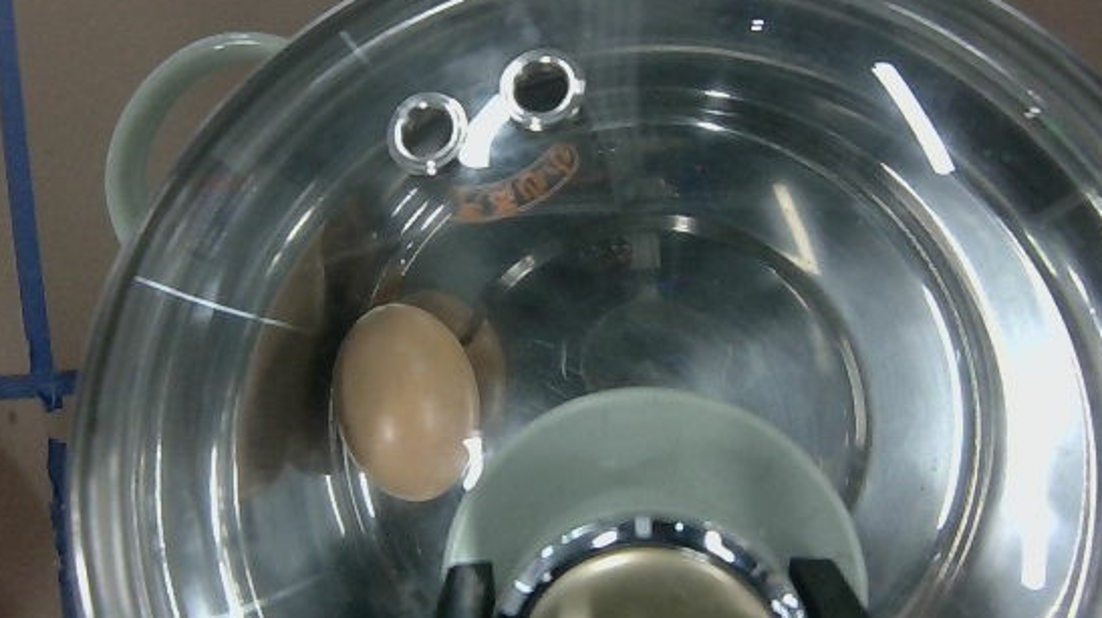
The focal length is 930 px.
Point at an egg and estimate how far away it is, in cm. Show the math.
Position in the image: (407, 405)
Edges: (405, 304), (405, 498)
Size in pixels = 498 − 304 = 194 px
True size ≈ 5.5 cm
Depth = focal length × true size / size in pixels = 930 × 5.5 / 194 = 26.4 cm
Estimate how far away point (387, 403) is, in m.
0.261
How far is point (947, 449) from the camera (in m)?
0.258
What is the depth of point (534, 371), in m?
0.286
